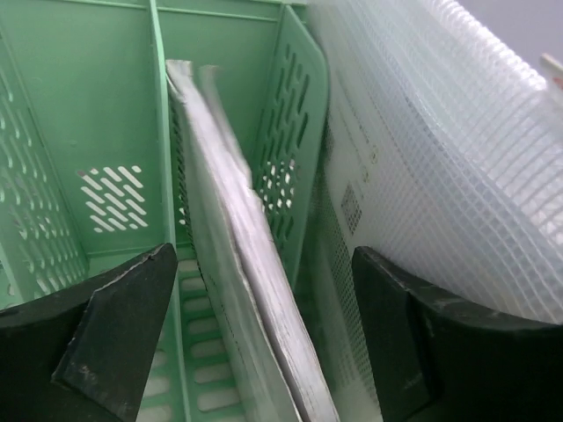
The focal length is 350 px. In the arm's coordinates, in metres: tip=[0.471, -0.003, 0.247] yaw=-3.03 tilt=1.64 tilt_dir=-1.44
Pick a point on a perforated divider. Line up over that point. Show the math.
Perforated divider: at (41, 255)
Going straight down, the gripper lands at: (208, 399)
Error right in the picture ≈ -0.124 m
Error up in the picture ≈ 0.038 m
Picture right, in the arm's axes = (cos(yaw), sin(yaw)) = (cos(-3.03), sin(-3.03)) = (-0.994, -0.111)
Picture up, in the arm's axes = (-sin(yaw), cos(yaw)) = (0.111, -0.994)
Move = error right · picture right + error up · picture up = -0.124 · (-0.994, -0.111) + 0.038 · (0.111, -0.994) = (0.127, -0.024) m
New position = tip + move = (0.471, -0.003) + (0.127, -0.024) = (0.598, -0.027) m
Length of the move = √(0.127² + (-0.024)²) = 0.129 m
Lined up before moving (within 0.02 m)? 0.129 ≥ 0.02, so no
